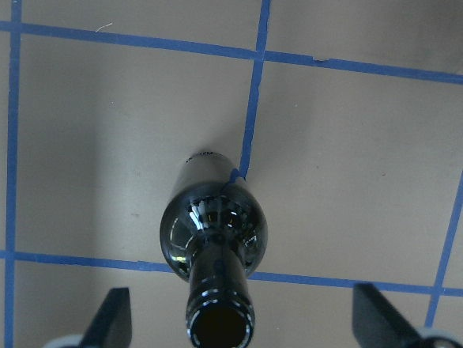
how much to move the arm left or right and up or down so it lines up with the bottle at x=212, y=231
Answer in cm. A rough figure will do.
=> Aiming the tool tip at the bottle at x=212, y=231 without moving forward requires 1 centimeter to the left and 1 centimeter up.
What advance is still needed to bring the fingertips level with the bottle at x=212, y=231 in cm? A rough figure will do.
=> Counting only the direction the gripper points, the bottle at x=212, y=231 is ahead of the jaw tips by 6 centimeters.
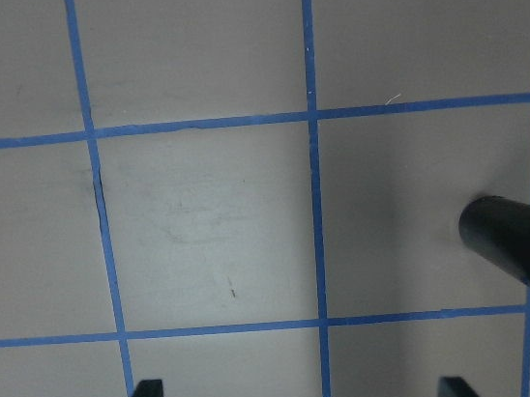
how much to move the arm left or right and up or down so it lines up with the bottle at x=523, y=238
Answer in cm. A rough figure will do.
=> Aiming the tool tip at the bottle at x=523, y=238 without moving forward requires 21 centimeters to the right and 2 centimeters up.
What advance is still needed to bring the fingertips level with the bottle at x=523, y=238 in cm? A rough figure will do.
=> Counting only the direction the gripper points, the bottle at x=523, y=238 is ahead of the jaw tips by 23 centimeters.
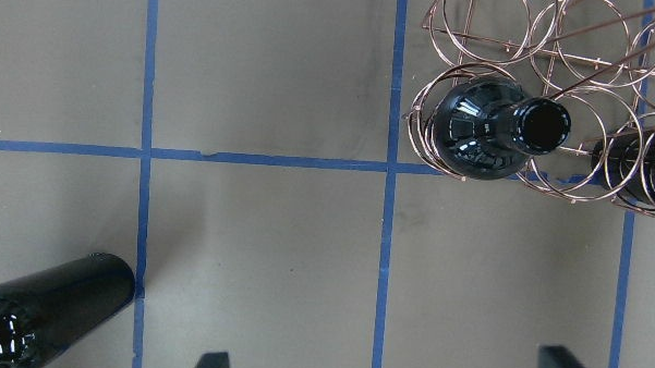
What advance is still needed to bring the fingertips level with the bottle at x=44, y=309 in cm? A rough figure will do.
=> Counting only the direction the gripper points, the bottle at x=44, y=309 is ahead of the jaw tips by 20 centimeters.
